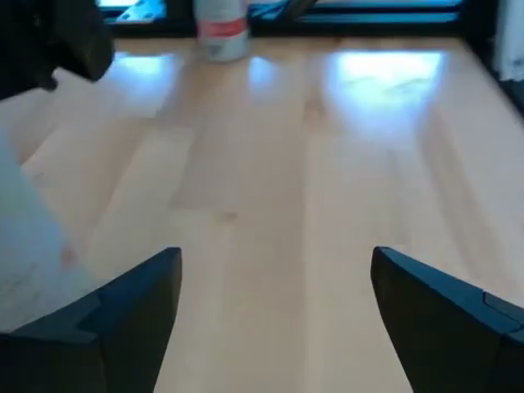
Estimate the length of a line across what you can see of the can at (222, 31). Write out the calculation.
Real size: about 5.7 cm
Endpoints: (198, 31), (248, 31)
Size in the image = 248 - 198 = 50 px
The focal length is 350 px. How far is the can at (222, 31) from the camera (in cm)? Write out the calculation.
Depth = focal length * real size / size in the image = 350 * 5.7 / 50 = 39.9 cm
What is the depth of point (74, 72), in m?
0.15
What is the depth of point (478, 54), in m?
0.40
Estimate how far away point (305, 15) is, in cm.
45.1
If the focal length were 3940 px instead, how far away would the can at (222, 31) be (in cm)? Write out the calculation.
Depth = focal length * real size / size in the image = 3940 * 5.7 / 50 = 449.2 cm
